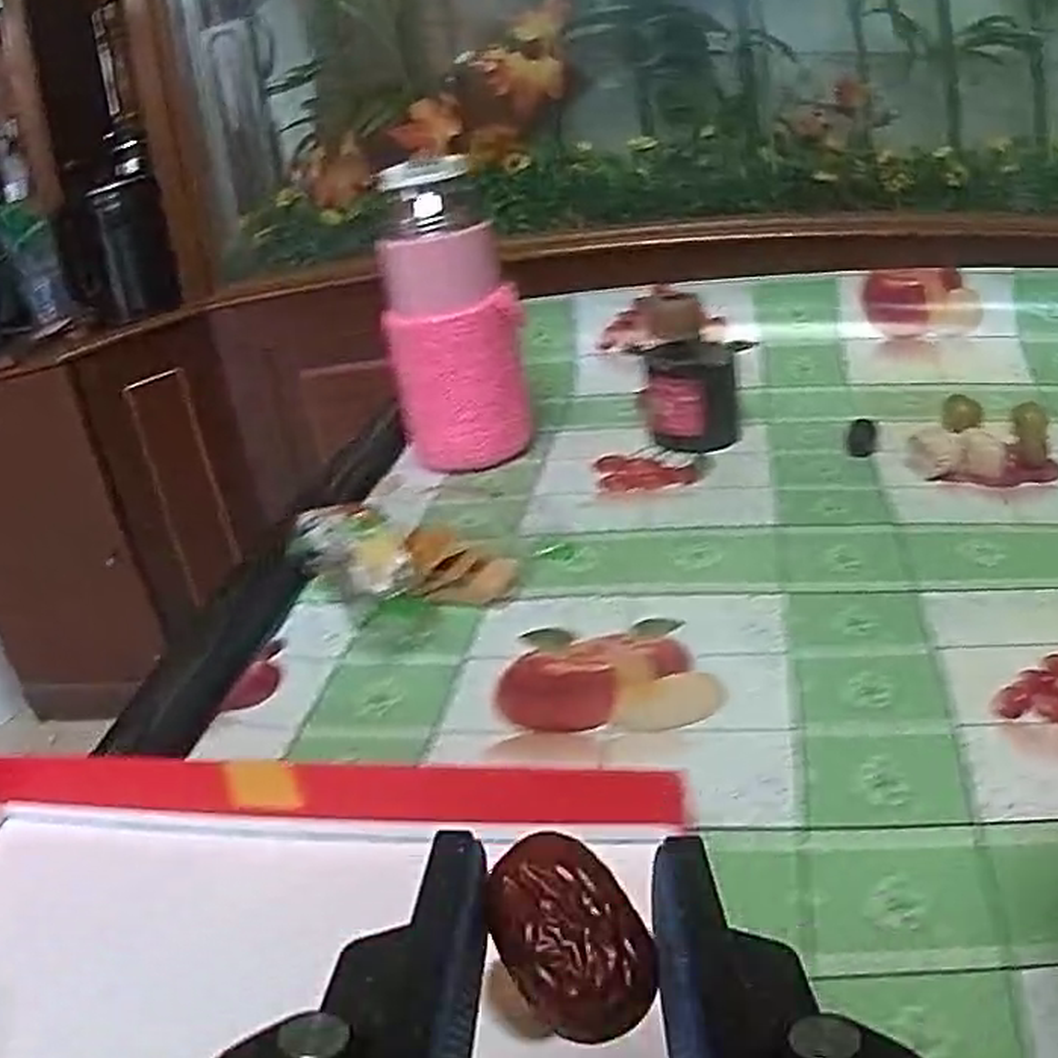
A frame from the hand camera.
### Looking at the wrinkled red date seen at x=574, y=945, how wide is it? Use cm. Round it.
2 centimeters

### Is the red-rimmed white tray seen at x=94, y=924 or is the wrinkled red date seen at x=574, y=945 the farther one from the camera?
the red-rimmed white tray

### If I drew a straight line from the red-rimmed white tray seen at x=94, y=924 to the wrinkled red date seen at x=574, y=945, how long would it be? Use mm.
221 millimeters

